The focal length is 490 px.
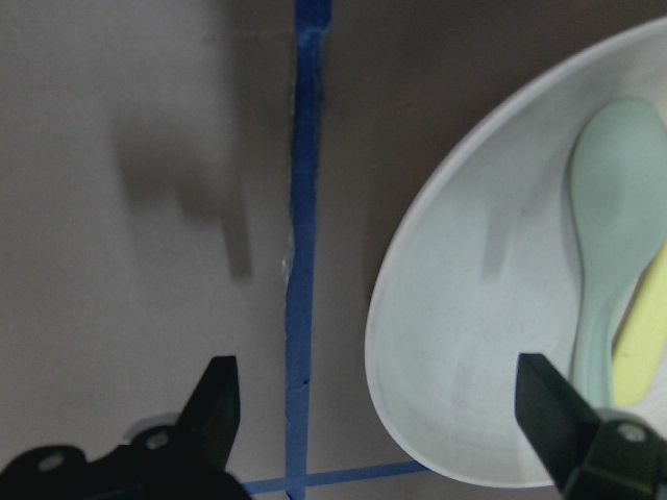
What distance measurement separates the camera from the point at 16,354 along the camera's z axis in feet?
0.572

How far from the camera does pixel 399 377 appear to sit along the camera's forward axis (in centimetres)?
18.4

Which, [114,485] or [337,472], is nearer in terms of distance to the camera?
[114,485]

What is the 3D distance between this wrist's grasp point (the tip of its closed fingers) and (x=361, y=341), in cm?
4.2

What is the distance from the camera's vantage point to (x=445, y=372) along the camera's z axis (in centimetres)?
20.5

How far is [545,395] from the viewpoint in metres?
0.123

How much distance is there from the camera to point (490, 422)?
0.223 m

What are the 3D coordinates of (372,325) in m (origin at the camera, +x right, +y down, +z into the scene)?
(0.010, 0.025, 0.157)

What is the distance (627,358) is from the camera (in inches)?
8.34

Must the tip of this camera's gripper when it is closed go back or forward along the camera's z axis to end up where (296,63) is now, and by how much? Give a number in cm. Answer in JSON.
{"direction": "back", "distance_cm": 1.8}

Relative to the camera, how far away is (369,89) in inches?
5.84

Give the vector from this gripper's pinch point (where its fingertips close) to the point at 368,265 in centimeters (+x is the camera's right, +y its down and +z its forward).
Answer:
(-0.2, -3.2, 2.2)

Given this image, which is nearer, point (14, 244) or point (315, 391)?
point (14, 244)

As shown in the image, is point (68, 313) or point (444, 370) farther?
point (444, 370)

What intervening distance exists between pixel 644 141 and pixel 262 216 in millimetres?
127

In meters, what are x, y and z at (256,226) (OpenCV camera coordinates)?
(-0.029, -0.007, 0.165)

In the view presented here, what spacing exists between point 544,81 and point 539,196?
0.155 feet

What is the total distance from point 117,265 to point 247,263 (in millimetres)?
43

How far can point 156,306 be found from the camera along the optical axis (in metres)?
0.175

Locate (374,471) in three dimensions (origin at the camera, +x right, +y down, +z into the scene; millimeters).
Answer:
(17, 114, 250)

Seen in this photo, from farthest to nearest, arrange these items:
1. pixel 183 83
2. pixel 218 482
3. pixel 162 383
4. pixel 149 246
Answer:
pixel 162 383, pixel 149 246, pixel 183 83, pixel 218 482

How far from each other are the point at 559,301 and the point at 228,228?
0.137 metres

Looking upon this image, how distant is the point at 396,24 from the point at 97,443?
0.199 m

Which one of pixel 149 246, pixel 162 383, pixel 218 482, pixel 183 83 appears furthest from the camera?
pixel 162 383

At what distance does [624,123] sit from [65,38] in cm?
16.6

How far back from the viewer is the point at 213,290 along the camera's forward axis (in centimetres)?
17.5

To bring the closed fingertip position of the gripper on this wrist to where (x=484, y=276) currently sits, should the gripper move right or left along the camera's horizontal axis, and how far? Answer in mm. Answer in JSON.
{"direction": "right", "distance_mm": 44}
